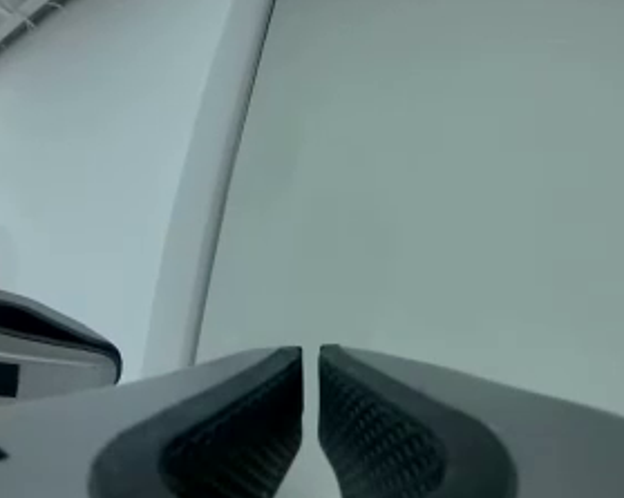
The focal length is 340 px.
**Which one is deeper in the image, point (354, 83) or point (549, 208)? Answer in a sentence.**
I think point (354, 83).

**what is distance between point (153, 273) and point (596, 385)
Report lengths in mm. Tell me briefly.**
About 932 mm.

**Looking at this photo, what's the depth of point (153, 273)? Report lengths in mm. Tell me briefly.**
Close to 736 mm.

